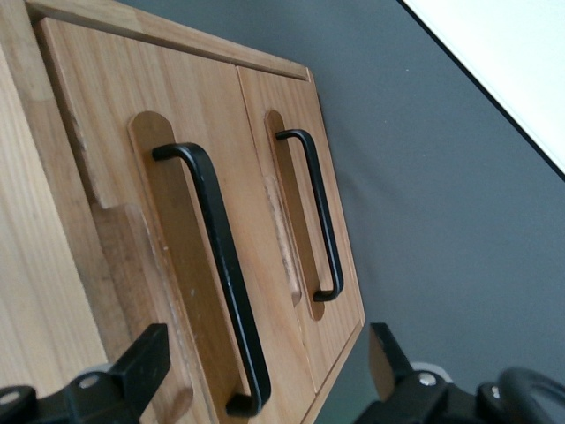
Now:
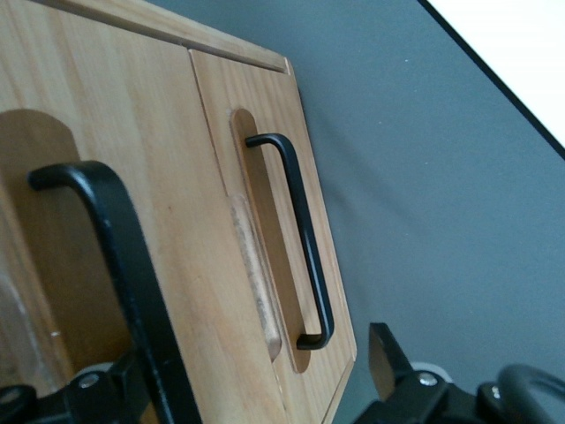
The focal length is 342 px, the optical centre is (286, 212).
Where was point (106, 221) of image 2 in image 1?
[201, 176]
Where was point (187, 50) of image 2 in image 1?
[235, 67]
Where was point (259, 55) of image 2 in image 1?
[286, 66]
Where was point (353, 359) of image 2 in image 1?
[361, 323]
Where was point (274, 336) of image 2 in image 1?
[296, 289]
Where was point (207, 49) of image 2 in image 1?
[248, 64]
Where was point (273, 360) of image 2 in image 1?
[295, 306]
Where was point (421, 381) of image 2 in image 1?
on the gripper
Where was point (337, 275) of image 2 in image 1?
[348, 251]
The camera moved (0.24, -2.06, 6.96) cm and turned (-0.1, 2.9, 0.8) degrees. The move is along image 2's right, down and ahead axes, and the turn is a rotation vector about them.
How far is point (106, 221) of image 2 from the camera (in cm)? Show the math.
Match in image 1: (201, 176)
Lens distortion: small
Without the rotation = (201, 176) rotated by (0.1, -2.9, -0.8) degrees = (182, 176)
Parallax in x = 182 − 106 = 76 px
Pixels from centre = 182 − 286 = -104 px
Depth = (focal length × move right − pixels from centre × move ahead) ÷ parallax = (342 × 0.24 − (-104) × 6.96) ÷ 76 = (82.08 − (-723.84)) ÷ 76 = 805.92 ÷ 76 = 10.6 cm
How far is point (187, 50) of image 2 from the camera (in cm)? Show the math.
Match in image 1: (235, 67)
Lens distortion: small
Without the rotation = (235, 67) rotated by (0.1, -2.9, -0.8) degrees = (215, 66)
Parallax in x = 215 − 187 = 28 px
Pixels from centre = 215 − 286 = -71 px
Depth = (focal length × move right − pixels from centre × move ahead) ÷ parallax = (342 × 0.24 − (-71) × 6.96) ÷ 28 = (82.08 − (-494.16)) ÷ 28 = 576.24 ÷ 28 = 20.6 cm
